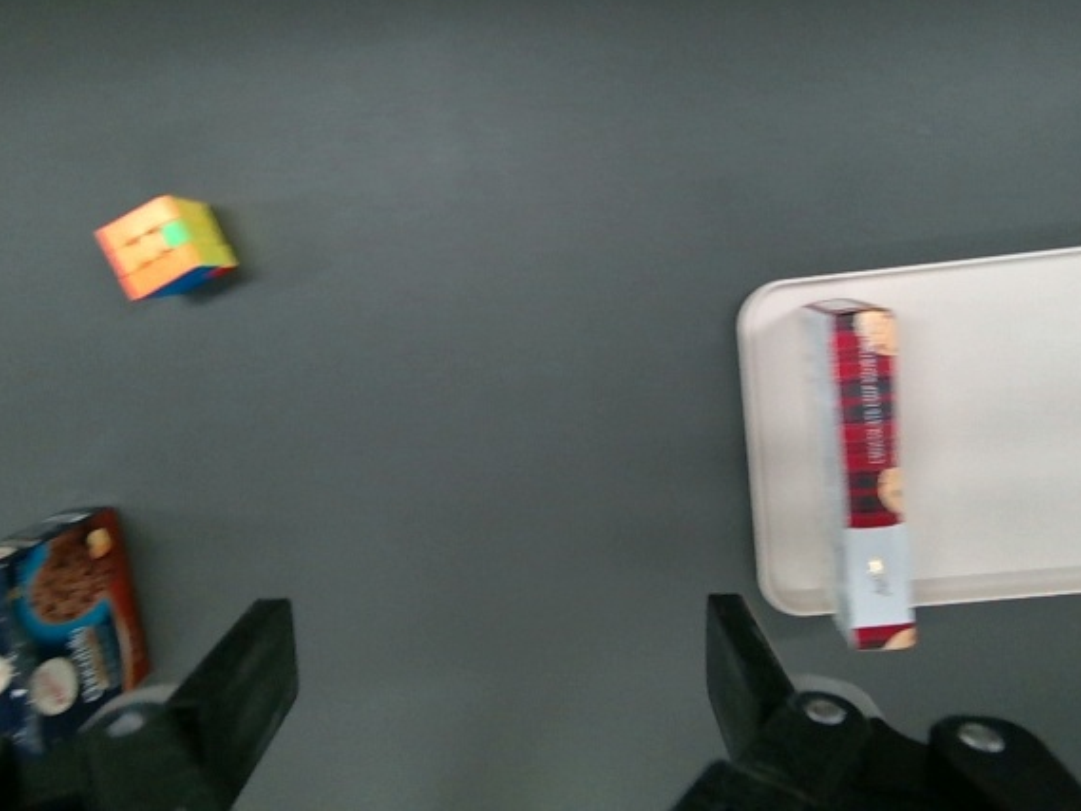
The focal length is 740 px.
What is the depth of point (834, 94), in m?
0.532
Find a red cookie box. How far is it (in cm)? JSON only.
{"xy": [867, 460], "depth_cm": 47.9}
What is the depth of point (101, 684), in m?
0.578
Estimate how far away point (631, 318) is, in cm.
56.3
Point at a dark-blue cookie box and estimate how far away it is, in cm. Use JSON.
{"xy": [44, 627], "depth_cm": 53.5}
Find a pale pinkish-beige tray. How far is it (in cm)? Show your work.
Position in the image: (1038, 396)
Edges: (941, 263), (970, 601)
Size in pixels = √((970 − 941)² + (601 − 263)²) = 339 px
Actual size ≈ 26.4 cm
Distance from the camera = focal length × actual size ÷ size in pixels = 740 × 26.4 ÷ 339 = 57.6 cm
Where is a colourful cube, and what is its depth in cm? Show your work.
Position in the image: (166, 245)
Edges: (117, 272), (219, 221)
Size in pixels = √((219 − 117)² + (272 − 221)²) = 114 px
Actual size ≈ 8.3 cm
Distance from the camera = focal length × actual size ÷ size in pixels = 740 × 8.3 ÷ 114 = 53.9 cm
